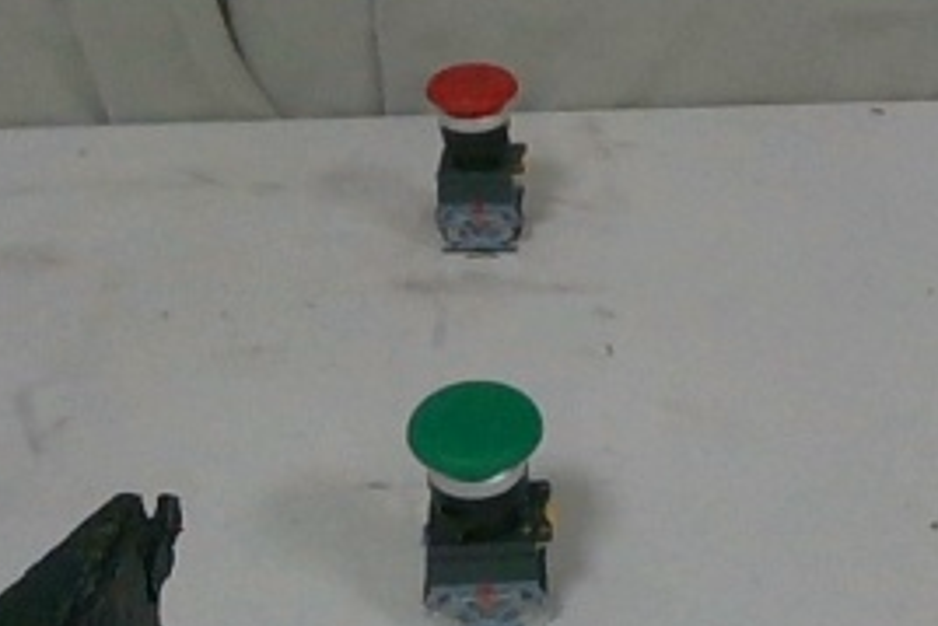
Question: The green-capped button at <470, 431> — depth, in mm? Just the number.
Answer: 389

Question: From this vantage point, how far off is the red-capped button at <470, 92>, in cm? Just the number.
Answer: 57.0

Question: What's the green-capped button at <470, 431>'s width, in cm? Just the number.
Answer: 3.7

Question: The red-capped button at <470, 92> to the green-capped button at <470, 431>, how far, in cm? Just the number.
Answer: 21.0

